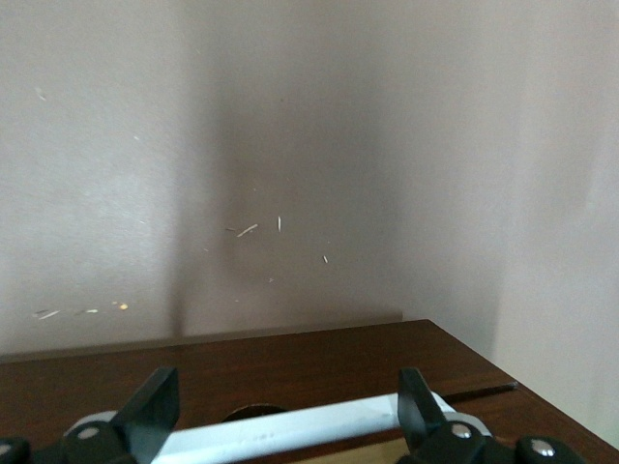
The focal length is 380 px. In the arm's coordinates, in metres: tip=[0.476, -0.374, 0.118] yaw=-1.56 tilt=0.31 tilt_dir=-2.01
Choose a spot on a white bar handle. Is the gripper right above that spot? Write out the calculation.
White bar handle: pixel (281, 431)
Going straight down, the gripper lands at: (252, 284)
Error right in the image ~ -0.008 m, ignoring height (the point only appears right of the landing spot because of the viewpoint)
Error up in the image ~ -0.007 m
Image right, in the arm's axes = (cos(yaw), sin(yaw)) = (cos(-1.56), sin(-1.56)) = (0.011, -1.000)
Image up, in the arm's axes = (-sin(yaw), cos(yaw)) = (1.000, 0.011)
Move = error right * image right + error up * image up = -0.008 * (0.011, -1.000) + (-0.007) * (1.000, 0.011) = (-0.007, 0.008) m
Goal = tip + move = (0.476, -0.374) + (-0.007, 0.008) = (0.469, -0.366) m
Distance to move = sqrt((-0.007)**2 + 0.008**2) = 0.011 m
Lined up (within 0.02 m)? 0.011 < 0.02, so yes
